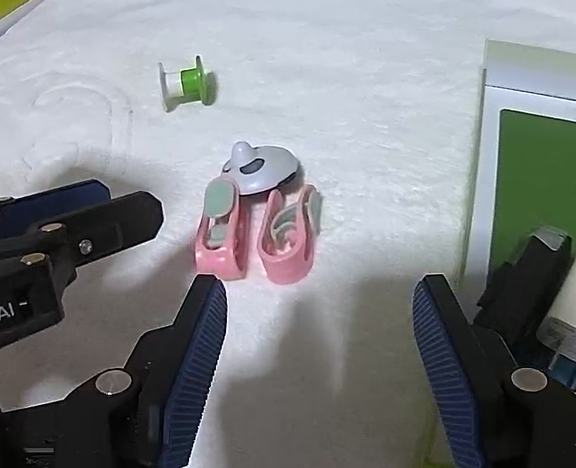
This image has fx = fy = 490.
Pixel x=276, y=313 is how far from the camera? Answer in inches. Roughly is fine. Approximately 8 inches.
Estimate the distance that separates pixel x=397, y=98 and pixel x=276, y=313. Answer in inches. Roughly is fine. About 6 inches, straight-line.
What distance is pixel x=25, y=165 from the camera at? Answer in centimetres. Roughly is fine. 30 centimetres or so.
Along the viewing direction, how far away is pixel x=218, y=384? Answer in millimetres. 189 millimetres or so.
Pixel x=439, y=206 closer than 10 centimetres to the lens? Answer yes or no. no
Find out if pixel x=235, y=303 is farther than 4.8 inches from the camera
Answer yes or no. yes
